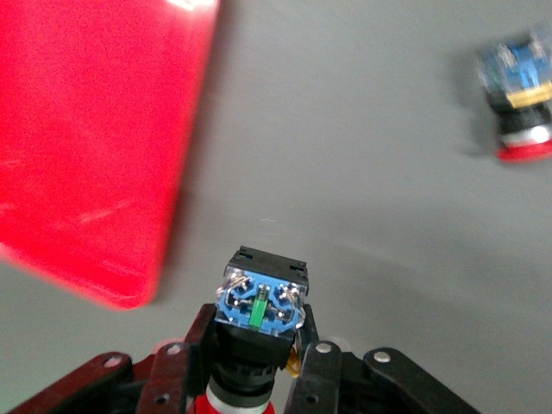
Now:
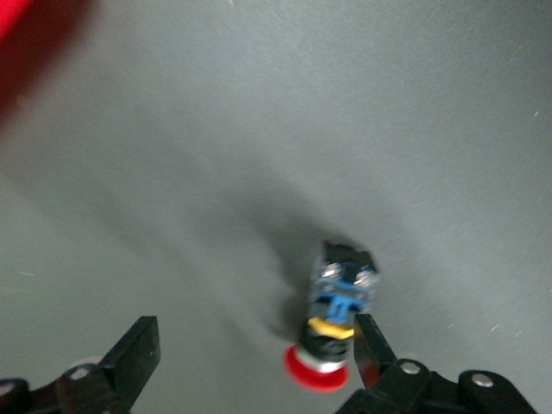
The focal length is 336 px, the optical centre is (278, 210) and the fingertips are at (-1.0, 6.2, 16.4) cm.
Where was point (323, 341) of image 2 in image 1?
[523, 116]
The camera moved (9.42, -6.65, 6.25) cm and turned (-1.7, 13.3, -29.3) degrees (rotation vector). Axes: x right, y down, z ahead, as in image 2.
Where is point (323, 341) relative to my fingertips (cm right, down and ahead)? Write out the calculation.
Match in image 1: (523, 116)
Lens distortion: small
Without the rotation = (523, 116) rotated by (1.7, -13.3, 29.3) degrees = (436, 216)
Parallax in y = 216 - 341 = -125 px
Pixels from centre = 216 - 210 = 6 px
Depth = (focal length × move down - pixels from centre × move ahead) / parallax = (336 × (-6.65) - 6 × 6.25) / (-125) = (-2234.4 - 37.5) / (-125) = -2271.9 / (-125) = 18.2 cm
Right of the camera = (x - centre x) × depth / focal length = (323 - 278) × 18.2 / 336 = 2.4 cm
Down from the camera = (y - centre y) × depth / focal length = (341 - 210) × 18.2 / 336 = 7.1 cm
From the fingertips = (right, down, depth) - fingertips = (2.4, 7.1, 18.2) - (-1.0, 6.2, 16.4) = (3.4, 0.9, 1.8) cm
Would closing now pinch that exact spot? no
